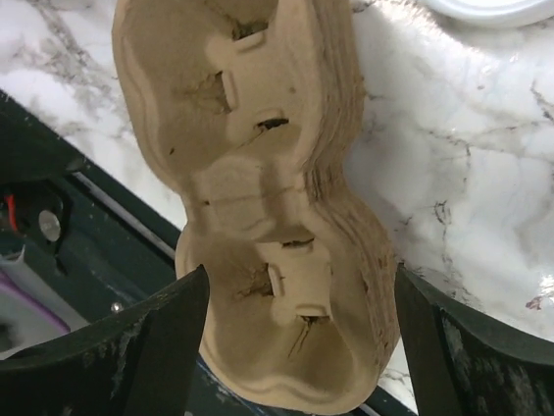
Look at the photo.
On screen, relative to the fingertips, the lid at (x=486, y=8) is higher.
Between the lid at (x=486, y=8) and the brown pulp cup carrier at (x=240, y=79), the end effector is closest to the brown pulp cup carrier.
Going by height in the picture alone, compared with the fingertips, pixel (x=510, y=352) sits lower.
